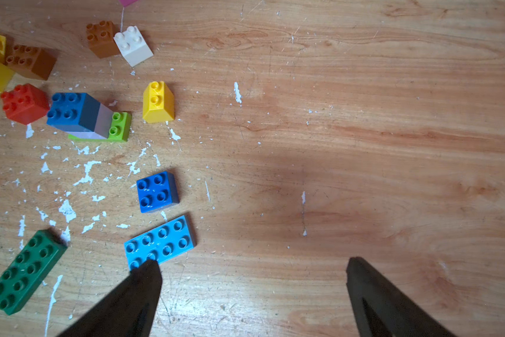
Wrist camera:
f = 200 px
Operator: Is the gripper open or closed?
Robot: The gripper is open, with a wide gap between its fingers.
Operator: What move in the plane at right angles to the fingers makes the tool tip face the white brick at (133, 46) head-on?
Robot: 14.9 cm to the left and 9.2 cm up, roughly.
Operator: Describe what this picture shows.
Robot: Colourful toy building bricks are scattered over the left side of the view, with two dark gripper fingers reaching in from the bottom edge.
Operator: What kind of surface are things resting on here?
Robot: They are on a worn wooden surface with scratches and pale chipped patches.
Operator: need the TCP aimed at the brown brick at (31, 61), camera frame up or down?
Robot: That's a move up.
